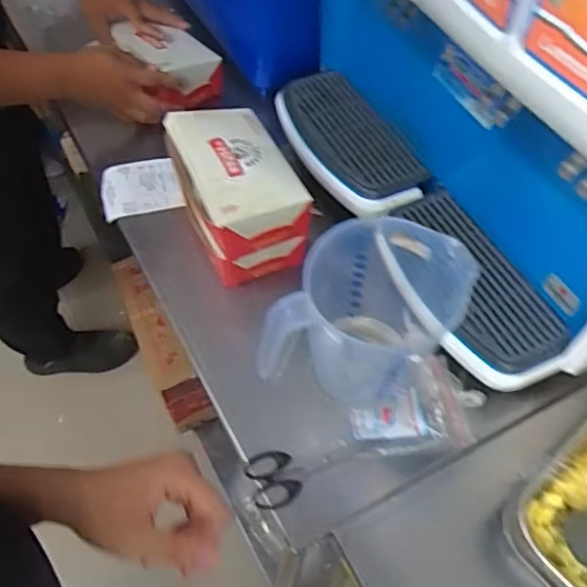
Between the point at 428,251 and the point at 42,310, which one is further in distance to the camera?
the point at 42,310

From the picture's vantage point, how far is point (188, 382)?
1272mm

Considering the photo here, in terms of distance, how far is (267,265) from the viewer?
780mm

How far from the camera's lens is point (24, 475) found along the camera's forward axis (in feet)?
1.362

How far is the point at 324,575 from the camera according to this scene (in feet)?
4.218

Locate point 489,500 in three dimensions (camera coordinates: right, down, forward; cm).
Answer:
(20.9, 22.0, 65.6)

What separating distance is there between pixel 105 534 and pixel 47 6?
3.182 feet

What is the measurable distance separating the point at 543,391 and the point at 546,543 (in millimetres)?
191

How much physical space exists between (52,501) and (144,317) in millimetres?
992

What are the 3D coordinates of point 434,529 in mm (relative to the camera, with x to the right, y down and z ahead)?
(155, 260, 677)

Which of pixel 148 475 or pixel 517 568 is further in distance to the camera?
pixel 517 568

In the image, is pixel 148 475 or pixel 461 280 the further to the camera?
pixel 461 280

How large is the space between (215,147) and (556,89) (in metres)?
0.415

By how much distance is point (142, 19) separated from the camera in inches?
39.26

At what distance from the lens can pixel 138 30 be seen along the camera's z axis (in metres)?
0.962

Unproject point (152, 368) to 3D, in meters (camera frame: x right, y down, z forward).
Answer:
(-0.304, 0.161, 1.331)

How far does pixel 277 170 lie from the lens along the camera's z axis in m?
0.731

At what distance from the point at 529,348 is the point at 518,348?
0.013 meters

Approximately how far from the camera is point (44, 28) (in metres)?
1.087

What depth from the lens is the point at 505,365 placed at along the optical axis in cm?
64.7

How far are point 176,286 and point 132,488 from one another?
1.477ft

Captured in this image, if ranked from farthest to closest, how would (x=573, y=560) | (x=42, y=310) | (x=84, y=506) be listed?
(x=42, y=310) → (x=573, y=560) → (x=84, y=506)

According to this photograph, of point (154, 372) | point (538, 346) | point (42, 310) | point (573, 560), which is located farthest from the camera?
point (42, 310)
